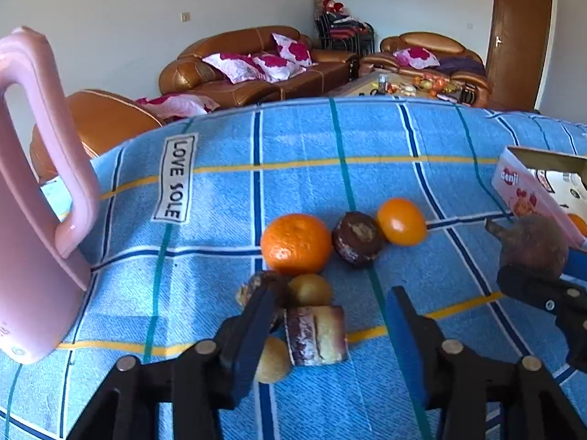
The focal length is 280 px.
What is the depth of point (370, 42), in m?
3.439
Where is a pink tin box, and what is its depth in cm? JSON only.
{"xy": [523, 168], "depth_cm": 22.3}
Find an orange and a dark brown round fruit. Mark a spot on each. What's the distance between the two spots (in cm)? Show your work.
Orange: pixel (296, 241), depth ≈ 17.3 cm
Dark brown round fruit: pixel (358, 238), depth ≈ 19.0 cm
Difference in the image plane ≈ 4.0 cm
Depth difference = 19.0 - 17.3 = 1.7 cm
Total distance = √(difference in the image plane² + depth difference²) = √(4.0² + 1.7²) = 4.3 cm
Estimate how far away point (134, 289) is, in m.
0.168
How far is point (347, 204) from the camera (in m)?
0.240
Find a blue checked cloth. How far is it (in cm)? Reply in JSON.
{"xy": [330, 434], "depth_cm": 11.2}
